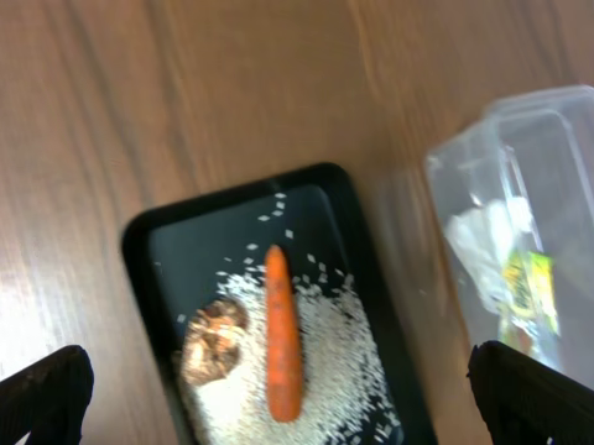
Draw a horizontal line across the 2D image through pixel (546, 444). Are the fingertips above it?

yes

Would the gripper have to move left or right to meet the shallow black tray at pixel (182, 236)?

left

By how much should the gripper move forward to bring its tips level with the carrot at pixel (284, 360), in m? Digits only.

0.162

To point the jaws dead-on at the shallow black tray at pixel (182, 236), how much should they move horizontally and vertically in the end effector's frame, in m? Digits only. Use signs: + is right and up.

-0.080, -0.080

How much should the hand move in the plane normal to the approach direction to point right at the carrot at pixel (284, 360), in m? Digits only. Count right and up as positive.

0.002, -0.160

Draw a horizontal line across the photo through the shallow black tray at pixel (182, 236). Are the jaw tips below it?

yes

